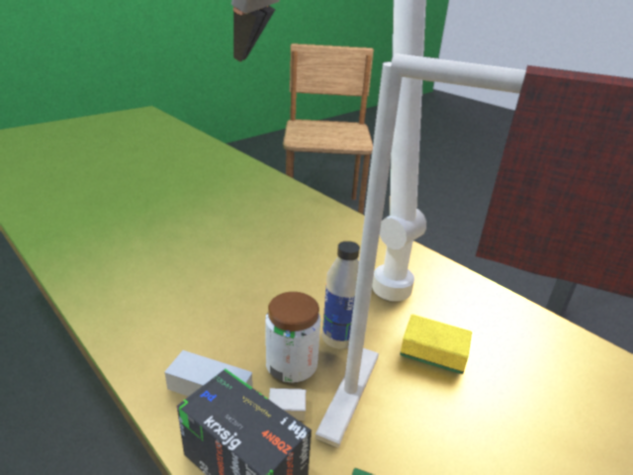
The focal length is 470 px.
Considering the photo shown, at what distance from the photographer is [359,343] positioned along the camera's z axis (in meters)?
0.559

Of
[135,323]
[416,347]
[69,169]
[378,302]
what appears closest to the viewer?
[416,347]

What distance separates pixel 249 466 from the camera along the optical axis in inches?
17.13

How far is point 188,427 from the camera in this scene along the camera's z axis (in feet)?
1.609

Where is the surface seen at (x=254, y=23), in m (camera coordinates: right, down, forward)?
(-0.106, -0.367, 0.804)

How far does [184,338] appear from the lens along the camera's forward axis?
2.261ft

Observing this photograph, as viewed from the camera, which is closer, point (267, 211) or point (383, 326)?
point (383, 326)

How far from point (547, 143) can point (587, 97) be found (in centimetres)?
4.2

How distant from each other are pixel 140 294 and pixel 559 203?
2.077 ft

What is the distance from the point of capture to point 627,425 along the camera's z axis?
1.970 ft

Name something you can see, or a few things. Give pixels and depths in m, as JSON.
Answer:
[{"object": "bottle", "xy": [340, 296], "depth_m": 0.640}, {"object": "block", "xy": [290, 401], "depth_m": 0.578}, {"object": "jar", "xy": [292, 336], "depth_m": 0.582}, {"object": "sponge", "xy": [436, 343], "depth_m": 0.658}]

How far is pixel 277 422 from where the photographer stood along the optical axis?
477 millimetres

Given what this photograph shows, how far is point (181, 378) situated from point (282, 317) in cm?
14.9

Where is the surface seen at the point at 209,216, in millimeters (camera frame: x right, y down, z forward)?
(-230, -46, 1008)

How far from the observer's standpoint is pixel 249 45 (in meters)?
0.857

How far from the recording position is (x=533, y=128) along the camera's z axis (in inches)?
14.63

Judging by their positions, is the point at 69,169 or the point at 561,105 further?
the point at 69,169

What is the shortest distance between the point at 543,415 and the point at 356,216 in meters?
0.557
